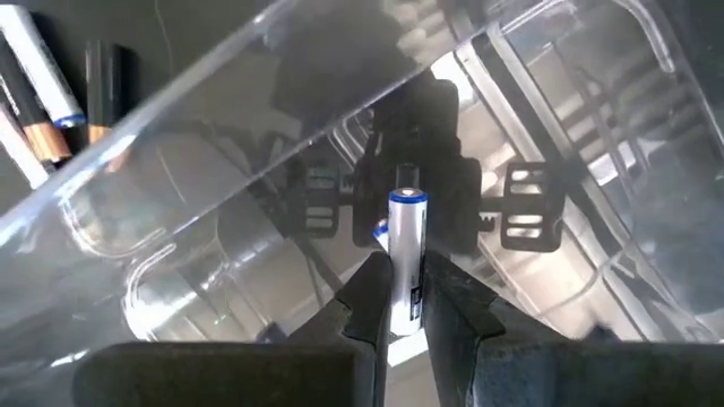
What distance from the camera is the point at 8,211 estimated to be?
152 millimetres

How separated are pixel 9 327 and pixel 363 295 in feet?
0.62

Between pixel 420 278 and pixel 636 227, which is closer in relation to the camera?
pixel 420 278

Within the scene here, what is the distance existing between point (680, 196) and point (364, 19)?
12.1cm

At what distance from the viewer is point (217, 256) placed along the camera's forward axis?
146 mm

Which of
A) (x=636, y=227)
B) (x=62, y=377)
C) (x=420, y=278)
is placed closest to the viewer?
(x=420, y=278)

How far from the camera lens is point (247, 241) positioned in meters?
0.14

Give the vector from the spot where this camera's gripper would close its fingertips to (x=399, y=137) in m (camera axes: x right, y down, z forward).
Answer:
(0.001, -0.042, 0.019)

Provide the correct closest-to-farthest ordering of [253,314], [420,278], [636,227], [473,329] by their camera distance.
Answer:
[473,329], [420,278], [636,227], [253,314]

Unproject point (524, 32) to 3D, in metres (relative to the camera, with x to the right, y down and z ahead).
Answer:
(0.050, -0.055, 0.116)

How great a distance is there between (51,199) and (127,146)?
0.04 metres

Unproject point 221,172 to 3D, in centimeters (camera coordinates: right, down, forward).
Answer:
(-5.5, -1.3, 13.8)

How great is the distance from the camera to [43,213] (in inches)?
5.82

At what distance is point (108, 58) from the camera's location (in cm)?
13.0

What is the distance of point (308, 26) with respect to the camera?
0.12 metres

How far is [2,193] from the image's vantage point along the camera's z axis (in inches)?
6.00

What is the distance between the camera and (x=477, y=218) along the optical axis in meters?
0.13

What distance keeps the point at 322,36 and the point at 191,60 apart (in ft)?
0.16

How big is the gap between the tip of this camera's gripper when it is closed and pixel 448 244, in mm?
31

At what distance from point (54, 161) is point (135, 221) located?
0.121 feet

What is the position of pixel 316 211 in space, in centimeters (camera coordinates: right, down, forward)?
(-1.9, 0.2, 13.9)

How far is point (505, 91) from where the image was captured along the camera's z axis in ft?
0.40

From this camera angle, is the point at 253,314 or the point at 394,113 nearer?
the point at 394,113

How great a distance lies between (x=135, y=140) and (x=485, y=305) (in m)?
0.14

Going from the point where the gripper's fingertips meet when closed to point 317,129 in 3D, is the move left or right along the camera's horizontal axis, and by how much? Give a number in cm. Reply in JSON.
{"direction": "left", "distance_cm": 2.8}

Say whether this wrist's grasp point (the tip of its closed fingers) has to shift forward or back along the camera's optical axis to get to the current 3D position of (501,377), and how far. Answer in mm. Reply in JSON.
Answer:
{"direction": "back", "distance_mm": 56}

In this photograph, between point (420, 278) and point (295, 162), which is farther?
point (295, 162)
